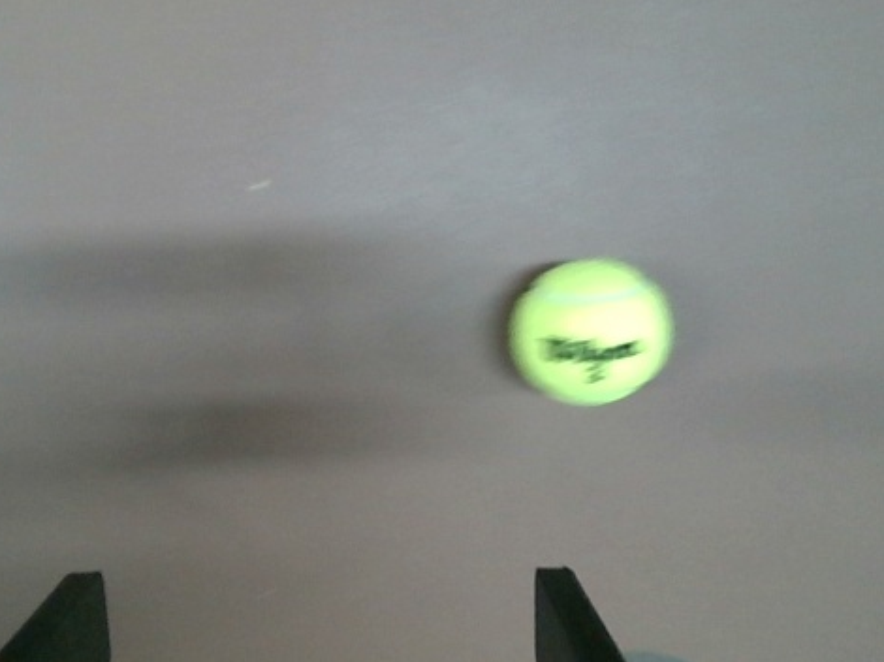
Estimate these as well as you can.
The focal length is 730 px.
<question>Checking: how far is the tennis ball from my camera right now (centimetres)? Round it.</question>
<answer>Maybe 31 cm.</answer>
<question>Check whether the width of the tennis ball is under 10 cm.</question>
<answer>yes</answer>
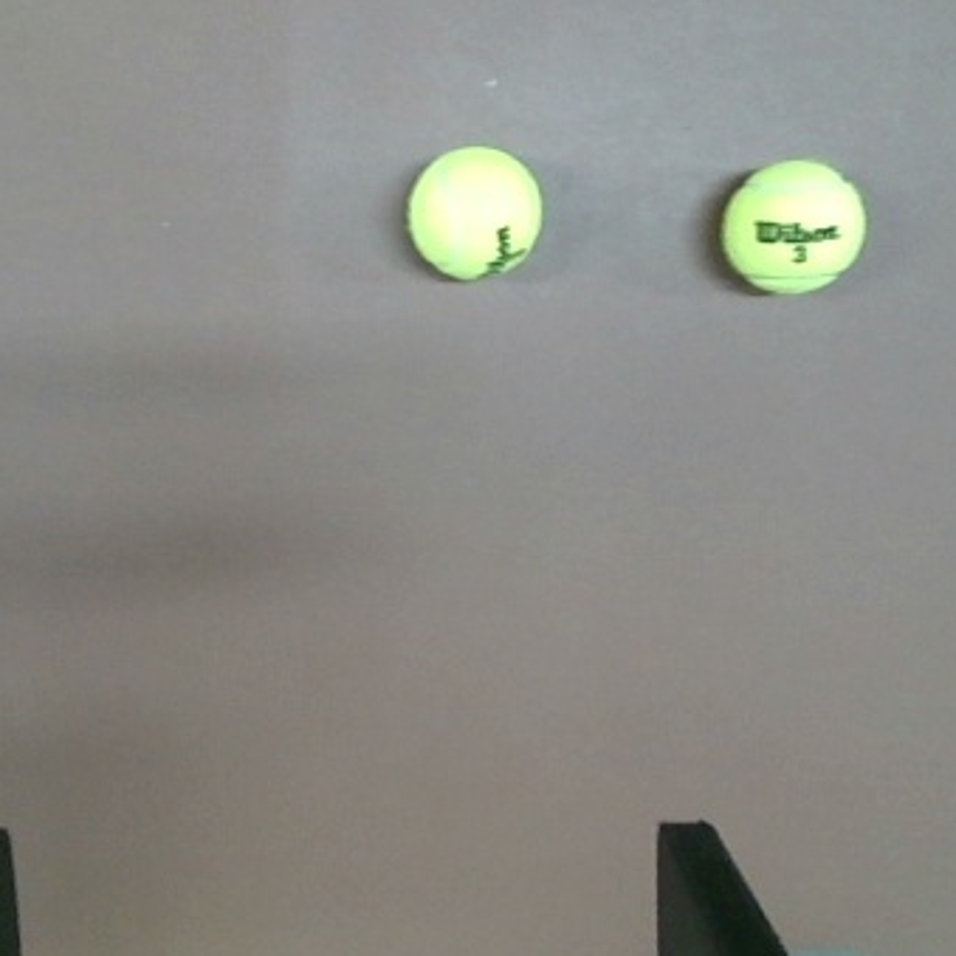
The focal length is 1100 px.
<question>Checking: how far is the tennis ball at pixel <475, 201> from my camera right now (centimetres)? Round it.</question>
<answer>Maybe 54 cm.</answer>
